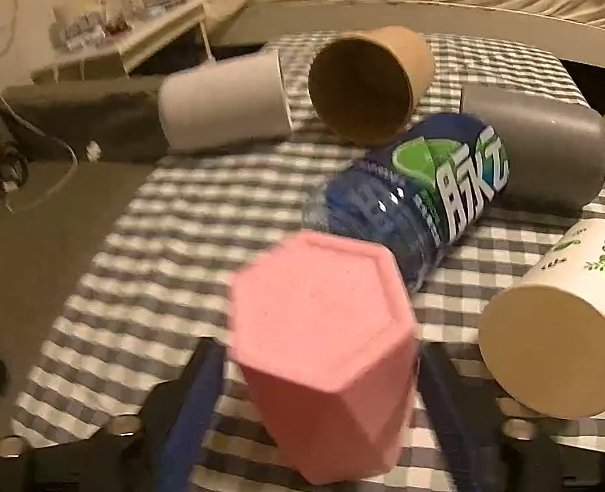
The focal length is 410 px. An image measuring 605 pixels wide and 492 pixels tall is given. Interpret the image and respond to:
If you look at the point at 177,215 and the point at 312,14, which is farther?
the point at 312,14

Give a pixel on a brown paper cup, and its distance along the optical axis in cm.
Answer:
(369, 89), 32.4 cm

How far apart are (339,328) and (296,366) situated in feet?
0.048

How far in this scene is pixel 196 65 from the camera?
4.121ft

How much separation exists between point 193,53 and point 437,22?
31.33 inches

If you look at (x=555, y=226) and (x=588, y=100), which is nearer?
(x=555, y=226)

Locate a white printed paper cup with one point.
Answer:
(561,327)

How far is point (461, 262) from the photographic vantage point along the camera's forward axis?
0.729 feet

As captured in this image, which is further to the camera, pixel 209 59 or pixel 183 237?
pixel 209 59

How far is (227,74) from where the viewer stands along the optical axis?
290mm

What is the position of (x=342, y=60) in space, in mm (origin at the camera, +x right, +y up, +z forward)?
(30, 144, 294)

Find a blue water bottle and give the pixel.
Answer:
(409, 195)

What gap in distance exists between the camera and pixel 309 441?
0.112m

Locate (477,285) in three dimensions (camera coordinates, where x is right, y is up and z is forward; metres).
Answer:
(0.096, -0.022, 0.210)

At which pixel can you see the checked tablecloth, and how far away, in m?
(164, 228), 0.275 m

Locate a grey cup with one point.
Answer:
[541, 148]

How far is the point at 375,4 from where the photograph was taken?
41.83 inches

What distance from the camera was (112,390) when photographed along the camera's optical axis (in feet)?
0.634

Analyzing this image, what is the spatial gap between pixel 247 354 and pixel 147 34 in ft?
3.493

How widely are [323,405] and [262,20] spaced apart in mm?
1364

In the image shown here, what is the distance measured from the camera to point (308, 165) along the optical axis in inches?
11.83

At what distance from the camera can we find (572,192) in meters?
0.212

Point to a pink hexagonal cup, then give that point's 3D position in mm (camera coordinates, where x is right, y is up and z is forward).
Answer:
(323, 360), at (5, -27, 94)
